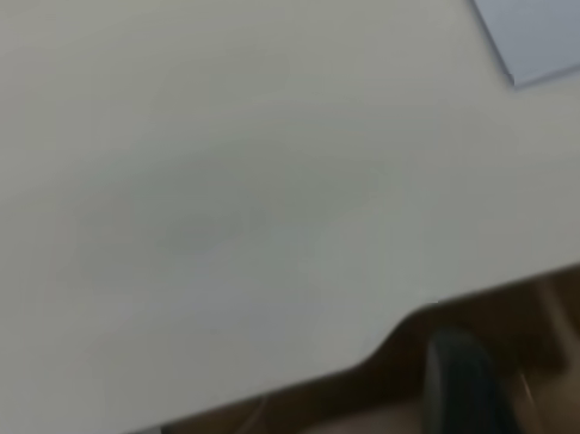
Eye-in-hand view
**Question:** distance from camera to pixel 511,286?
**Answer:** 47.8 centimeters.

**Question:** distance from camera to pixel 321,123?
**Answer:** 51.5 centimeters.

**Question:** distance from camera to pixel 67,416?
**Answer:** 45.5 centimeters.

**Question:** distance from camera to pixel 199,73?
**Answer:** 52.9 centimeters.

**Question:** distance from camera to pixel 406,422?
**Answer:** 121.3 centimeters.

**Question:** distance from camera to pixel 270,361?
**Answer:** 46.4 centimeters.

